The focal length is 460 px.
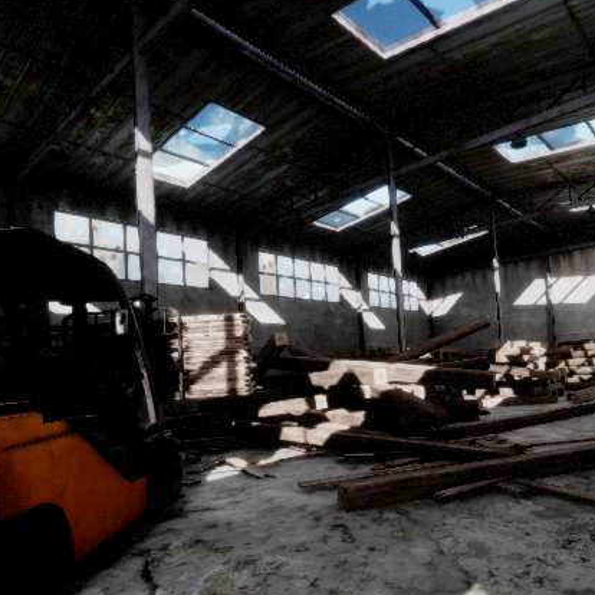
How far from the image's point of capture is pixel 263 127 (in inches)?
566

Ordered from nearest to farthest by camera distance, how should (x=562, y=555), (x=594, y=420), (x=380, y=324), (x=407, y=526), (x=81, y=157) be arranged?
(x=562, y=555), (x=407, y=526), (x=594, y=420), (x=81, y=157), (x=380, y=324)

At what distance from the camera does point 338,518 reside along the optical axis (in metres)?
3.90

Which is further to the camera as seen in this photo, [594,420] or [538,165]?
[538,165]

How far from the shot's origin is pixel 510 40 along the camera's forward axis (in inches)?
404

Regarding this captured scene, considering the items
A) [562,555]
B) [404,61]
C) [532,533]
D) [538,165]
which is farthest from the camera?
[538,165]

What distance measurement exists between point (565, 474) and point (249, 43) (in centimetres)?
1078

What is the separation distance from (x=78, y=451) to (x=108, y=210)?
15015mm

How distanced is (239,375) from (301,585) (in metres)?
2.96

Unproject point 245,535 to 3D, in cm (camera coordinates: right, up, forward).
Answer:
(-43, -199, 370)

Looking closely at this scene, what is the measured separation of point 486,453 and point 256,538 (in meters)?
3.01

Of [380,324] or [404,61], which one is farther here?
[380,324]

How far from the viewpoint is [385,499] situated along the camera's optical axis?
4127 mm

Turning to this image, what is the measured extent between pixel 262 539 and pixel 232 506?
1113 millimetres

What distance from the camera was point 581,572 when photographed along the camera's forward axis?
2442 mm

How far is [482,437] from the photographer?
6697 mm

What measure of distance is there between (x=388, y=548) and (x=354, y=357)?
1496cm

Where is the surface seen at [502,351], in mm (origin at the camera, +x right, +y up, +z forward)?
(6321, -1680, 13395)

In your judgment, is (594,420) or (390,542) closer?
(390,542)

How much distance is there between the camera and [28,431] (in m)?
2.79

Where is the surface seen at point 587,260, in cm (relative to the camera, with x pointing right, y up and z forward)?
(1601, 198, 2402)

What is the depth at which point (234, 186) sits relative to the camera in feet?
57.6

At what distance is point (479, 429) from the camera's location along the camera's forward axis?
7486 millimetres
